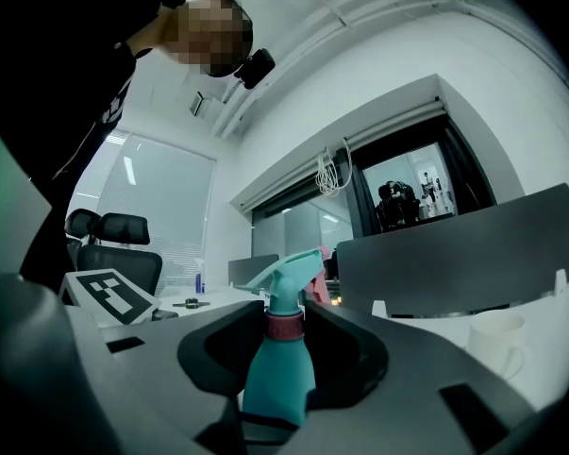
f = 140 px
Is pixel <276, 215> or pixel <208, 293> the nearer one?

pixel <208, 293>

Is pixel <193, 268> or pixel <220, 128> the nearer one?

pixel <193, 268>

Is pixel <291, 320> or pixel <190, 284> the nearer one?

pixel <291, 320>

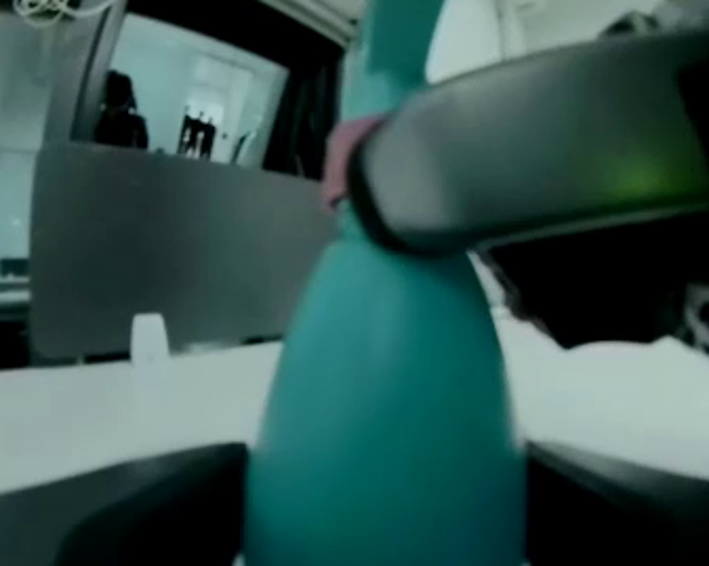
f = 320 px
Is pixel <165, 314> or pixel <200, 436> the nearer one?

pixel <200, 436>

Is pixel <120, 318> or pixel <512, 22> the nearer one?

pixel <120, 318>

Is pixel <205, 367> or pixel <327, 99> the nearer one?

pixel <205, 367>

